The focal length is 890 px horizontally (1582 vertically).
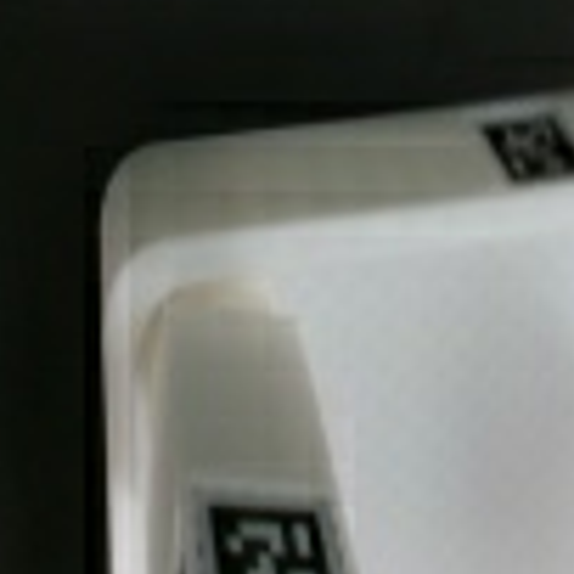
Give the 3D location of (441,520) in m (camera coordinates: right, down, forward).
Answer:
(0.045, 0.038, 0.258)

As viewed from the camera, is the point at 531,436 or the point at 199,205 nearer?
the point at 199,205

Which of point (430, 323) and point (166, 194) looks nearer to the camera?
point (166, 194)

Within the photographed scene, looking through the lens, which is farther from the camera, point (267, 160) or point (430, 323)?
point (430, 323)

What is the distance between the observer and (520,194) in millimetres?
205

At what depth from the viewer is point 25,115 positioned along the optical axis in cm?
20.7

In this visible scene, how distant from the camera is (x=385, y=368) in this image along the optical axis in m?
0.240

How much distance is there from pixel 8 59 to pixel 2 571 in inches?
3.12

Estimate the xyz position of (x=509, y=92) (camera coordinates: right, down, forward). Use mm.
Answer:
(58, -29, 229)

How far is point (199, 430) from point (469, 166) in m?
0.080

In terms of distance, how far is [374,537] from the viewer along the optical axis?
0.254 meters

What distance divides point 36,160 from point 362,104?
7.9 cm

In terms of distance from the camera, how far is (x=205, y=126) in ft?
0.709

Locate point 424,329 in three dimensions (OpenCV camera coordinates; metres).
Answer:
(0.037, 0.006, 0.240)

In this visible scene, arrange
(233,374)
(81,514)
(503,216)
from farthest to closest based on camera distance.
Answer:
1. (81,514)
2. (503,216)
3. (233,374)

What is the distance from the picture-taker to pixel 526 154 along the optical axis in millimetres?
214

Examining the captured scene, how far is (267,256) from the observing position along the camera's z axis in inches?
7.60

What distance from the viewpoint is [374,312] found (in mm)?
235

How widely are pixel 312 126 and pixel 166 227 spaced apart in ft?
0.150

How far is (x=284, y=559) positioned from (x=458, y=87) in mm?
102

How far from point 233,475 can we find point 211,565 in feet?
0.054

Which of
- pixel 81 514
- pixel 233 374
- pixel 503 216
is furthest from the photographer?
pixel 81 514

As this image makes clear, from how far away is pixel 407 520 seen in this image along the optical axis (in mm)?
255
